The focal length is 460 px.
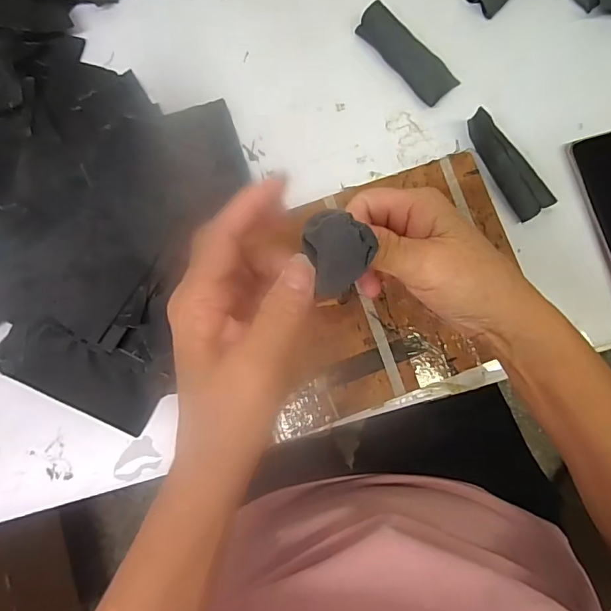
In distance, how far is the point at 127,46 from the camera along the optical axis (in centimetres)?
42.8

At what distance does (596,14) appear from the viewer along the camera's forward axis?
40.4cm

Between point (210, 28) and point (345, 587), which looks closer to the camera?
point (345, 587)

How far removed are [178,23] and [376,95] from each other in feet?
0.668

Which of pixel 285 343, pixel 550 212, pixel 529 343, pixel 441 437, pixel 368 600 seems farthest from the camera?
pixel 441 437

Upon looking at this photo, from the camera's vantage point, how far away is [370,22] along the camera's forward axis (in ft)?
1.314

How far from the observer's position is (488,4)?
1.316 ft

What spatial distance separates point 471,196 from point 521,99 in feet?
0.392

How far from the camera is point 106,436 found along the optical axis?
0.399 m

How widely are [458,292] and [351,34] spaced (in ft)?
1.041

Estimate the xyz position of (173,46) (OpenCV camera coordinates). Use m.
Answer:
(-0.125, -0.247, 0.424)

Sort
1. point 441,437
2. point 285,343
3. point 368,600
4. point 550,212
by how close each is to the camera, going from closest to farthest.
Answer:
point 285,343 → point 368,600 → point 550,212 → point 441,437

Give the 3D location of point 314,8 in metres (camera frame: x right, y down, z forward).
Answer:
(0.009, -0.293, 0.425)

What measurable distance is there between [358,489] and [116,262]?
273 mm

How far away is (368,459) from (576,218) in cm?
38.0

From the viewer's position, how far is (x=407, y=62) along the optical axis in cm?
40.2

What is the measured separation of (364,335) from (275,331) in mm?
199

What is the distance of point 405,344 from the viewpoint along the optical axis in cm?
38.0

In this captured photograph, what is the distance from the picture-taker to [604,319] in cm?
38.9

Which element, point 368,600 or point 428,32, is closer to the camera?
point 368,600

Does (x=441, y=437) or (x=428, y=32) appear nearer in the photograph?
(x=428, y=32)

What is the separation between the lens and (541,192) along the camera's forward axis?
37.8 centimetres

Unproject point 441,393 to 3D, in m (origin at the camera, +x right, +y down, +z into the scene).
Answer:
(0.116, 0.072, 0.388)
